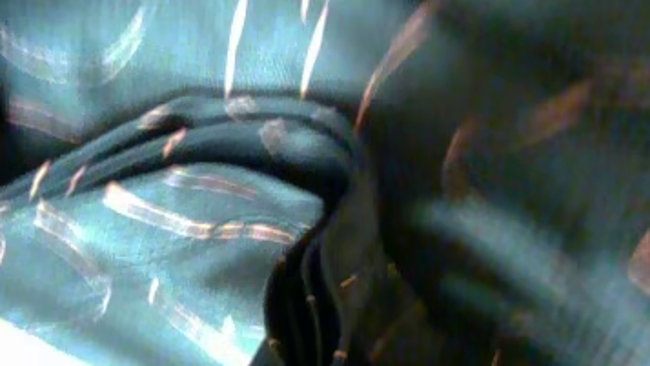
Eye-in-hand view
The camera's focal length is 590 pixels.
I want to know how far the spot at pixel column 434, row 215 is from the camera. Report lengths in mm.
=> 111mm
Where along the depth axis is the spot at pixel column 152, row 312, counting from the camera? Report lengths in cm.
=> 15.7cm
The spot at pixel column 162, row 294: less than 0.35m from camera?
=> Yes
